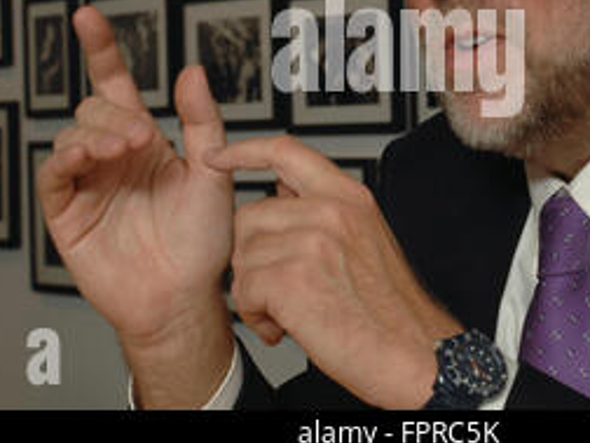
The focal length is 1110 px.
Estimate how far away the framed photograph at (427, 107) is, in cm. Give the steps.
Edge pixels: (421, 83), (421, 123)
Physical size ≈ 8.9 cm
Size in the image = 123 - 83 = 40 px
Distance = focal length · physical size / size in the image = 1110 · 8.9 / 40 = 247.0 cm
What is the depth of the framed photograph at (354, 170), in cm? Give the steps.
Edge pixels: (332, 160), (376, 165)
Physical size ≈ 10.3 cm
Size in the image = √((376 - 332)² + (165 - 160)²) = 44 px
Distance = focal length · physical size / size in the image = 1110 · 10.3 / 44 = 259.8 cm
